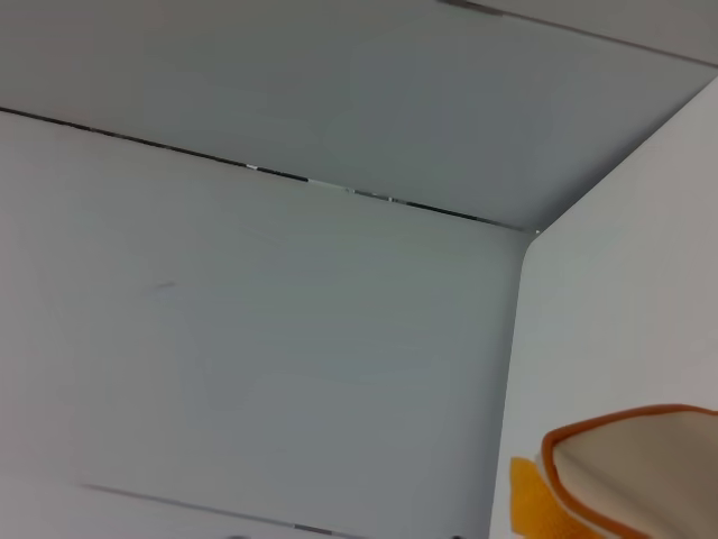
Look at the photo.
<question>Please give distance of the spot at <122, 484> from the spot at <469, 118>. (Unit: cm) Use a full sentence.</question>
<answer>The vector from the spot at <122, 484> to the spot at <469, 118> has a length of 56.8 cm.</answer>
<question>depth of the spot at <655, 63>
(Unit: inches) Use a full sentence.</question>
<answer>Seen from the camera, the spot at <655, 63> lies at a depth of 20.2 in.</answer>
